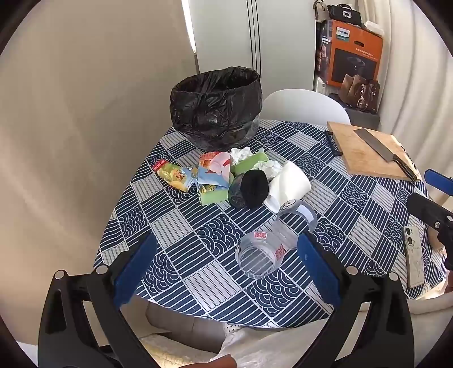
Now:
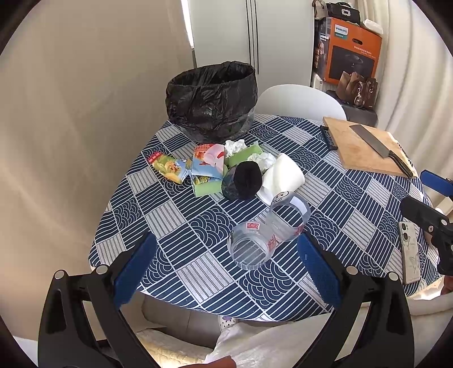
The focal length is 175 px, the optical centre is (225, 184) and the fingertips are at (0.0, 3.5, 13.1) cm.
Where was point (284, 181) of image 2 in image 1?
[291, 189]
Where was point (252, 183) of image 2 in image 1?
[258, 191]
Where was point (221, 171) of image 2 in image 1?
[227, 179]
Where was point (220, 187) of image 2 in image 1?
[226, 195]
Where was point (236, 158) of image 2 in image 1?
[242, 166]
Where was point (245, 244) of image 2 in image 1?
[252, 253]
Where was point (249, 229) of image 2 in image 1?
[256, 238]
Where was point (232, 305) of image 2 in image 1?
[239, 313]
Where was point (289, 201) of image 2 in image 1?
[296, 209]
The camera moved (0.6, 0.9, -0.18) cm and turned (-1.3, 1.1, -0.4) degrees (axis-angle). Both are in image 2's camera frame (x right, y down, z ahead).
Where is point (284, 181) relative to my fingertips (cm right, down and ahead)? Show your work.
Same point in image 1: (291, 189)
Lens distortion: small
With the camera's turn undone = (291, 189) rotated by (1.3, -1.1, 0.4) degrees = (287, 185)
Shift in y = 185 − 181 = 4 px, too small to triangulate
Depth ≈ 32.7 cm
Right of the camera ≈ 11.4 cm
Down from the camera ≈ -0.6 cm
Offset = (right, down, depth) − fingertips = (11.4, -0.6, 32.7) − (0.0, 3.5, 13.1) = (11.4, -4.1, 19.6) cm
Between the fingers? no
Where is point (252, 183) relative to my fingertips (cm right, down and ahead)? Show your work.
Same point in image 1: (258, 191)
Lens distortion: small
With the camera's turn undone = (258, 191) rotated by (1.3, -1.1, 0.4) degrees = (254, 187)
Shift in y = 187 − 183 = 4 px, too small to triangulate
Depth ≈ 30.8 cm
Right of the camera = (x − centre x) × depth / focal length = (252 − 225) × 30.8 / 175 = 4.8 cm
Down from the camera = (y − centre y) × depth / focal length = (183 − 184) × 30.8 / 175 = -0.2 cm
Offset = (right, down, depth) − fingertips = (4.8, -0.2, 30.8) − (0.0, 3.5, 13.1) = (4.8, -3.7, 17.7) cm
Between the fingers? no
